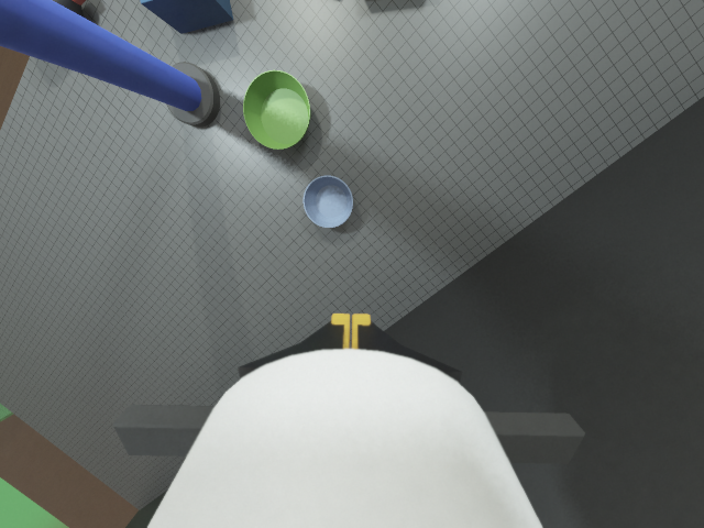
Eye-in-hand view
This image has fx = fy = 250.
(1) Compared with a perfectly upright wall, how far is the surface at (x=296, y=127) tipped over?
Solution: 90 deg.
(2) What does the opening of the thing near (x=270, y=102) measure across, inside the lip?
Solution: 4 in.
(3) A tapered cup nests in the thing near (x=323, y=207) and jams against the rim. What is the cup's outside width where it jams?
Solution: 3 in.
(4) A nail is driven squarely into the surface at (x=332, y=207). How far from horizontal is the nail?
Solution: 90 deg.
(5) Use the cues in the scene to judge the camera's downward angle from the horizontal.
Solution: 72 deg.
